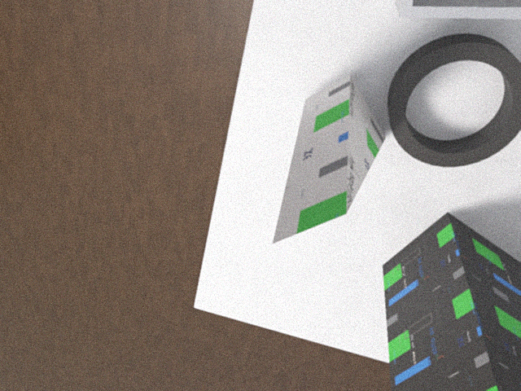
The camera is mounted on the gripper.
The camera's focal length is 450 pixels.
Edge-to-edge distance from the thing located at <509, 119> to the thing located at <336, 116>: 1.0cm
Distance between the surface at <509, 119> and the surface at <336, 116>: 13.8cm
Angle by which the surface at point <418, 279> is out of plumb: 0 degrees
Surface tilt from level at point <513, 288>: 90 degrees
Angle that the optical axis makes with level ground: 54 degrees
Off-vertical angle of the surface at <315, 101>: 0 degrees
